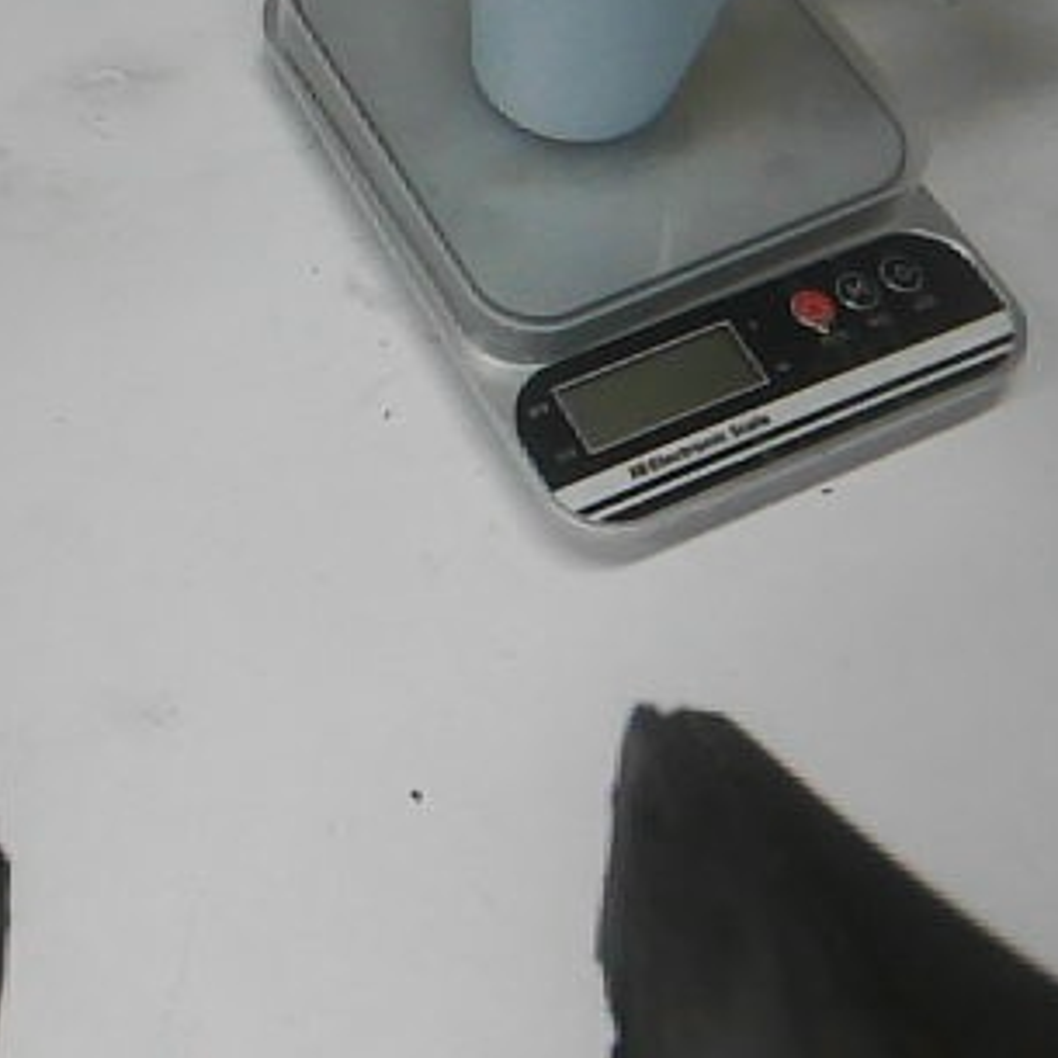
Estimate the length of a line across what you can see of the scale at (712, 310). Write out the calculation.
Actual size ≈ 14.4 cm
Edge pixels: (429, 308), (854, 52)
Apparent size = √((854 − 429)² + (308 − 52)²) = 496 px
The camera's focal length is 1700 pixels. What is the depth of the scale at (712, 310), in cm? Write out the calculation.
Depth = focal length × actual size ÷ apparent size = 1700 × 14.4 ÷ 496 = 49.4 cm
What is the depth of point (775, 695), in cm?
42.0
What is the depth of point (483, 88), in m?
0.460
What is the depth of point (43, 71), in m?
0.511
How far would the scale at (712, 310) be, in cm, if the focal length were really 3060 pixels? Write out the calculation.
Depth = focal length × actual size ÷ apparent size = 3060 × 14.4 ÷ 496 = 88.8 cm
